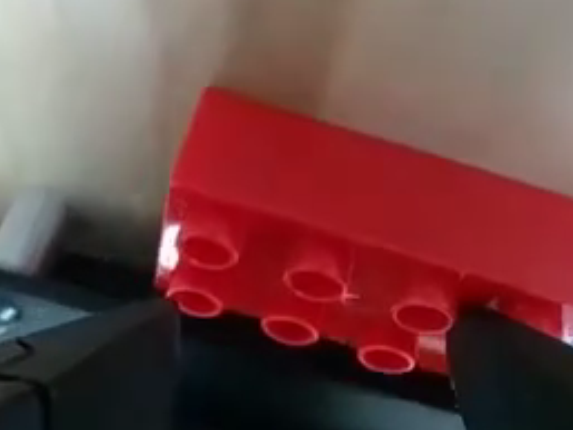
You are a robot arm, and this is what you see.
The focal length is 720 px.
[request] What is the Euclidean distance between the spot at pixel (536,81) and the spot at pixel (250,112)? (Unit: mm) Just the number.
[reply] 37
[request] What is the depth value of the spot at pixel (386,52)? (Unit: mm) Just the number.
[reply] 92
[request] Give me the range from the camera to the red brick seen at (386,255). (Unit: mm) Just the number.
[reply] 97
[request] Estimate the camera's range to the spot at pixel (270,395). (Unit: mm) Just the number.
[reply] 132
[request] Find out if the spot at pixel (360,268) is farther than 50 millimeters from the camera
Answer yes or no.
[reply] yes
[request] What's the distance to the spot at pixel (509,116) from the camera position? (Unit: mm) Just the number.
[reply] 97
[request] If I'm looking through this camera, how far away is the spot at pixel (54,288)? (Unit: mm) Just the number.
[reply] 118
